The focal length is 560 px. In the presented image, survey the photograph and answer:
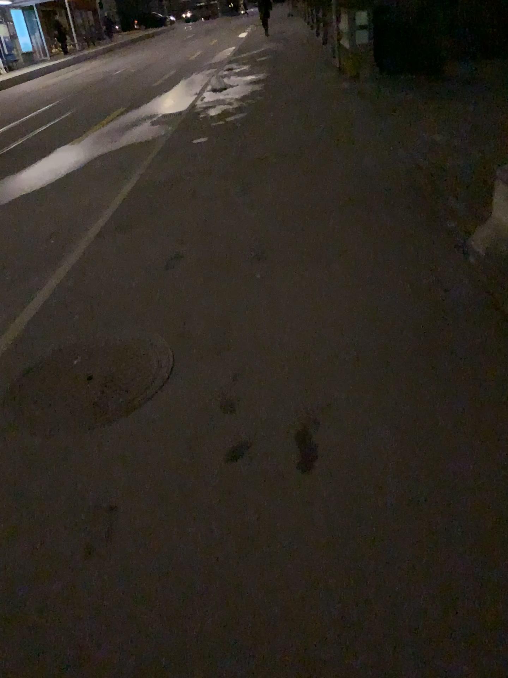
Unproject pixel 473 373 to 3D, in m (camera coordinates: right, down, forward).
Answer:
(0.81, 0.15, 2.07)

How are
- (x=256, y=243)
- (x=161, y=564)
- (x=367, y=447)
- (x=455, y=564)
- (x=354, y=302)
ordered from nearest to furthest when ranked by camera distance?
(x=455, y=564) < (x=161, y=564) < (x=367, y=447) < (x=354, y=302) < (x=256, y=243)

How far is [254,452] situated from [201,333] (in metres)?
0.89

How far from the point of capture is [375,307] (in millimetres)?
2605

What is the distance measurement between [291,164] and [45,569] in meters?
4.09

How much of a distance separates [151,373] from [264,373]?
0.51m

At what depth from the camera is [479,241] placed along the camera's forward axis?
9.43ft

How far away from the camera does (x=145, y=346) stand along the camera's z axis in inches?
104

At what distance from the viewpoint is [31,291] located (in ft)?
12.1

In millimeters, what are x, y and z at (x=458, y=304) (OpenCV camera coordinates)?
(916, -121, 2506)

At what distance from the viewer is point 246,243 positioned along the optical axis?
357cm

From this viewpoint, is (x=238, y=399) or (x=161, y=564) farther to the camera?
(x=238, y=399)

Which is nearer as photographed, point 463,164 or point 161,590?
point 161,590

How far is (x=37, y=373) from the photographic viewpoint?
2611mm

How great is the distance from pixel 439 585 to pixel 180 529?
0.74 meters

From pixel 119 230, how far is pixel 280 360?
2335 mm

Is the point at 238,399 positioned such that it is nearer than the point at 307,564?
No

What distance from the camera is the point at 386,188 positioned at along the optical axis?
404 centimetres

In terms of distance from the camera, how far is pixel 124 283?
3.33 metres

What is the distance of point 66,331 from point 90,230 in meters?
1.81

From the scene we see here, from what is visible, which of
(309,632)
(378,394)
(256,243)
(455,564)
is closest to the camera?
(309,632)

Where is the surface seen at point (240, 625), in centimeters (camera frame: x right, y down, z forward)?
(-3, 72, 138)

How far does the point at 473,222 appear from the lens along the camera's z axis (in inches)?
127
